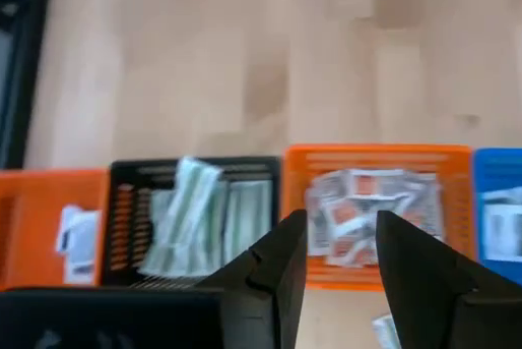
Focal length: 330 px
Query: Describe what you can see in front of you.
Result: A row of colourful plastic baskets sits on a light wooden surface, holding what look like small packets and wrapped items. The black fingers of my gripper reach in from the bottom of the view. The picture is somewhat blurry.
Query: Tell me the along-axis distance from the gripper's tips to the point at (123, 227). (in millimetres) Number only.
Result: 154
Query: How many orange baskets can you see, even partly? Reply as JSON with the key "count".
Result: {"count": 2}
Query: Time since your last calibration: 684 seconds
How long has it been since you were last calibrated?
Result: It has been 684 seconds since my last calibration.
